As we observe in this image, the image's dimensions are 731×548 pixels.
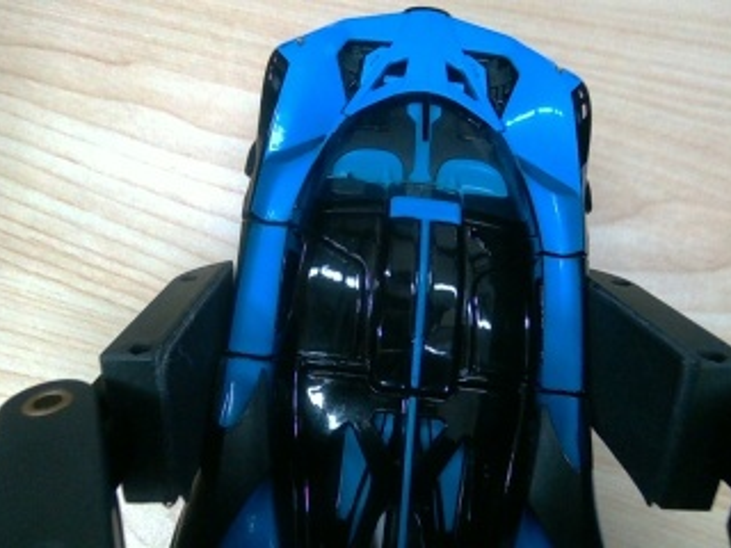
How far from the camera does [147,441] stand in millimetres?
63

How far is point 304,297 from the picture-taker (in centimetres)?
7.9

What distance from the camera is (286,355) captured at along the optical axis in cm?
7.7

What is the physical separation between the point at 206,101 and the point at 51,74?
61 millimetres

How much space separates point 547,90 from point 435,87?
1.9 centimetres

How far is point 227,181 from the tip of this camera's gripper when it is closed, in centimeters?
7.9

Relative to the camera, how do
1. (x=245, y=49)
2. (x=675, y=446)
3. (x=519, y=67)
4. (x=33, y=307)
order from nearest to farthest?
(x=675, y=446), (x=519, y=67), (x=33, y=307), (x=245, y=49)

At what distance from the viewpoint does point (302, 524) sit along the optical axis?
0.074 meters

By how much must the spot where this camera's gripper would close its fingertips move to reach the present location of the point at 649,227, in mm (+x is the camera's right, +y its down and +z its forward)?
(83, -21, 43)

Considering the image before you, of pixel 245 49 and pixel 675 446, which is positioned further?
pixel 245 49

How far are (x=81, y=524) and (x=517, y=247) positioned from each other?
6.8 centimetres

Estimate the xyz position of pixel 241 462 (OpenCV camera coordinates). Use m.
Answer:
(-0.018, 0.027, 0.069)

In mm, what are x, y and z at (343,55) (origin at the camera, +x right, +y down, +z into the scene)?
(-4, -39, 89)

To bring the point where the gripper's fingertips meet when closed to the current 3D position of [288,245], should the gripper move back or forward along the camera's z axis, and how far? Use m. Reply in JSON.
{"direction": "back", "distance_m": 0.033}

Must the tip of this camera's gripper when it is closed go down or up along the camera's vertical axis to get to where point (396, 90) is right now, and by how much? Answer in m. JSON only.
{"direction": "up", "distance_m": 0.038}

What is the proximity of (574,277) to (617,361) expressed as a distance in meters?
0.014

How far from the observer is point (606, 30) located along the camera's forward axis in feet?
0.595

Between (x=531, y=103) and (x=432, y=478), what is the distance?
6.3cm

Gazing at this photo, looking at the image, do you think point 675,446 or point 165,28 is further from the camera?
point 165,28

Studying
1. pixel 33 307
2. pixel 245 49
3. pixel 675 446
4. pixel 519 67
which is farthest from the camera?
pixel 245 49

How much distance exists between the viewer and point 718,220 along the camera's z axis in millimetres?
156

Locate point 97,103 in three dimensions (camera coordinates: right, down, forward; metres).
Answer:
(-0.096, -0.061, 0.172)

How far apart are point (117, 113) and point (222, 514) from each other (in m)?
0.153

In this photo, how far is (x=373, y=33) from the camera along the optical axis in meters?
0.091

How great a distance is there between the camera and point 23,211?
15.8 centimetres

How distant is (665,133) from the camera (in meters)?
0.167

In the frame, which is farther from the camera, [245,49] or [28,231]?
[245,49]
